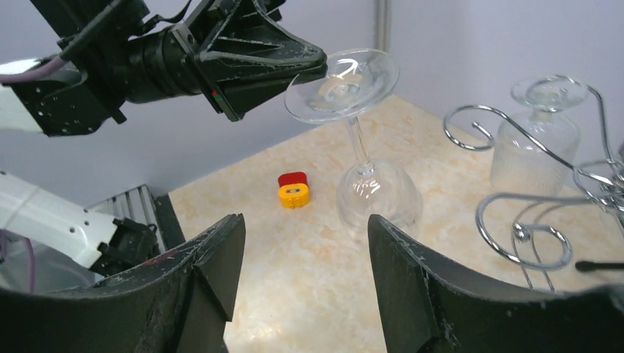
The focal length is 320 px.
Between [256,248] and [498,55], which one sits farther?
[498,55]

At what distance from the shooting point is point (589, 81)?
0.537 metres

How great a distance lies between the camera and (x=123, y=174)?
0.741 metres

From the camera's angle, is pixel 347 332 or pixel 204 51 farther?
pixel 347 332

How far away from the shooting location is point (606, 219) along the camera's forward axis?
570 millimetres

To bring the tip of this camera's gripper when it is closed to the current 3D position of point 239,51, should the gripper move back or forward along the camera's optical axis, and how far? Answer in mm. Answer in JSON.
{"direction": "forward", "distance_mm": 76}

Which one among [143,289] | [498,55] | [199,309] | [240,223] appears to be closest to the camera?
[143,289]

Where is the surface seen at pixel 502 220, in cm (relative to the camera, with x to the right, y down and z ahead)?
(35.6, 8.0, 59.3)

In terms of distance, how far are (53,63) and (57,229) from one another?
0.247 metres

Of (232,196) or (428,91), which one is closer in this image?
(232,196)

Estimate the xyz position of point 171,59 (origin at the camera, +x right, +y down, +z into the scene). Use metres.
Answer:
(-0.112, -0.094, 0.251)

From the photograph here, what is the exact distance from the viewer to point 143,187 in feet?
2.526

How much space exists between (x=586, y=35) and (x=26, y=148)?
3.364ft

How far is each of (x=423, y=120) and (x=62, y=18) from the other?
31.16 inches

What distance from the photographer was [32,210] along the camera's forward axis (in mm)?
400

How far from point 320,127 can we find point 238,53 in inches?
26.31

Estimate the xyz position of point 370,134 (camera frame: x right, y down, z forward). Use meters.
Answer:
(0.154, -0.117, 0.841)

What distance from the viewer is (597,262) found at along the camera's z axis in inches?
19.02

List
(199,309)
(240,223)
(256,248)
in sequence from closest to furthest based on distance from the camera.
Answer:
(199,309) → (240,223) → (256,248)

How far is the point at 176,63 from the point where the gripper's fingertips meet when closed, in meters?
0.183

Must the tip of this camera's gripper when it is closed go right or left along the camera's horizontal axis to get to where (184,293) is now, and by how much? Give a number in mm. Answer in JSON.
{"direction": "left", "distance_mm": 28}

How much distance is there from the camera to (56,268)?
606 mm

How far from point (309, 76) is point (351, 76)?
0.029 m

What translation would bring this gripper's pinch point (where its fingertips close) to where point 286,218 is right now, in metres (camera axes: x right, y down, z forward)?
(-0.049, 0.062, 0.504)

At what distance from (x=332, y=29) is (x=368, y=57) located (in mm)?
701

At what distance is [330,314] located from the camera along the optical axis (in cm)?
49.8

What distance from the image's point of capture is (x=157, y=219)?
2.280 ft
